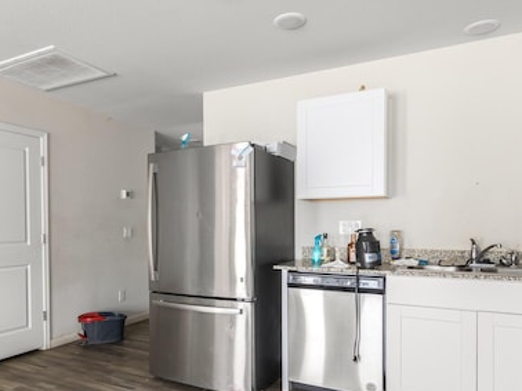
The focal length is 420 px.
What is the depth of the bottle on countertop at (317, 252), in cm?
318.2
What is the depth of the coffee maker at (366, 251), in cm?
285.9
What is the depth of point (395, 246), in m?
3.16
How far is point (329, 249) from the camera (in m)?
3.35
